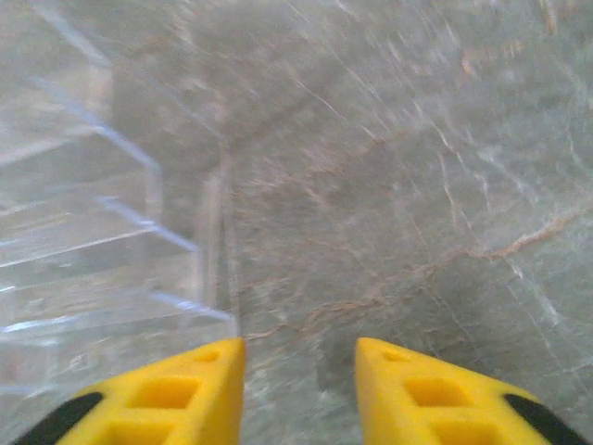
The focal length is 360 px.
Input: What is the distance between the camera and the spot at (x=317, y=220) in cm? A rough figure will do.
Output: 14 cm
Input: Find the distance between the spot at (x=461, y=303) and the camera. Use cm. A rough figure will do.
Output: 12 cm
Input: Would you say the spot at (x=57, y=136) or the spot at (x=264, y=30) is farther from the camera?
Output: the spot at (x=57, y=136)
Input: Who's closer to the camera, the spot at (x=562, y=362) or the spot at (x=236, y=192)?
Output: the spot at (x=562, y=362)
Input: how far away is the spot at (x=238, y=71) from the camera in this shot
Use cm. A rough figure will do.
Output: 17 cm
Input: Q: distance between the spot at (x=562, y=362) and the spot at (x=236, y=192) in cm? A rough figure will do.
Output: 13 cm
